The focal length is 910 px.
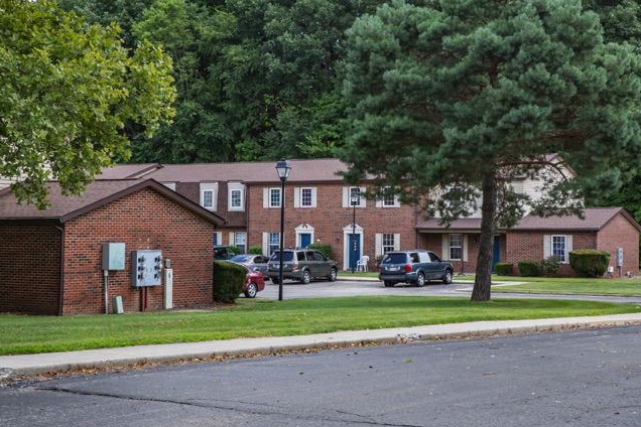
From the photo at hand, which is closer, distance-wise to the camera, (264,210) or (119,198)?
(119,198)

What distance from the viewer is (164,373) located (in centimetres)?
1279

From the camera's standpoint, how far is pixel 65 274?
25.1m

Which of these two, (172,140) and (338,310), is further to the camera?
(172,140)

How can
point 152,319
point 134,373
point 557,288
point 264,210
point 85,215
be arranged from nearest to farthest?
1. point 134,373
2. point 152,319
3. point 85,215
4. point 557,288
5. point 264,210

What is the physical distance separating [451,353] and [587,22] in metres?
16.2

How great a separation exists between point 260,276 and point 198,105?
4652cm

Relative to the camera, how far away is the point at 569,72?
87.8ft

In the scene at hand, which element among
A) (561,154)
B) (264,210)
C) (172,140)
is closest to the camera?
(561,154)

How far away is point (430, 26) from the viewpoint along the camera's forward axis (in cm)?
2904

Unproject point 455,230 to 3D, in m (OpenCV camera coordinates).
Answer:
(8.12, 1.00, 54.79)

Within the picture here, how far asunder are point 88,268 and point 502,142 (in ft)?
41.2

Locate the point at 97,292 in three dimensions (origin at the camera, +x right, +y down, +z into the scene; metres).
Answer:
(-6.27, 2.22, 25.92)

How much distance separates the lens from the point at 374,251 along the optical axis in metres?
56.9

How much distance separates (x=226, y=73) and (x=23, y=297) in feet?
180

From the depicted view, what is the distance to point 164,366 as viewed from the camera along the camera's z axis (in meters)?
13.7

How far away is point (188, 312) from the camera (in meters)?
25.2

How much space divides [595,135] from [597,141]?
29 centimetres

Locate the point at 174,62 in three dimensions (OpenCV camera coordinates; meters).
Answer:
(-12.57, -13.02, 79.19)

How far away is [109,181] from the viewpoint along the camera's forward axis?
28.2 metres

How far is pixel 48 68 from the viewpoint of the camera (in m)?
18.2

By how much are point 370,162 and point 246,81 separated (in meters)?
50.2

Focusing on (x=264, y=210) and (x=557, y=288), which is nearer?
(x=557, y=288)
